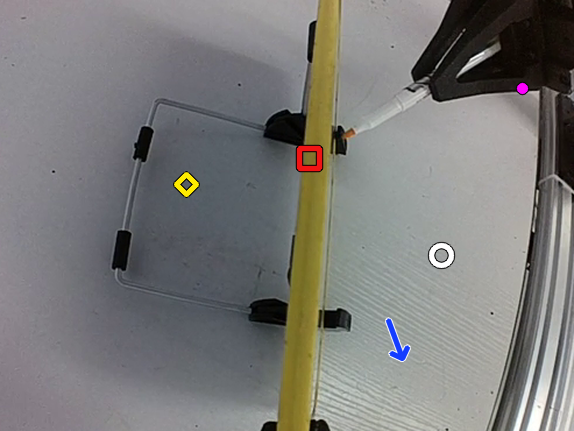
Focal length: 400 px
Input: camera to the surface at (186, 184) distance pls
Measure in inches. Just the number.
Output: 11.9
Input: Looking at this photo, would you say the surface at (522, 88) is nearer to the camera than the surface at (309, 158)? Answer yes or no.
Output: No.
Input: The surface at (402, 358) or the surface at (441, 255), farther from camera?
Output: surface at (441, 255)
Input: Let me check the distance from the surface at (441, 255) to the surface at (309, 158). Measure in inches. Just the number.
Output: 11.9
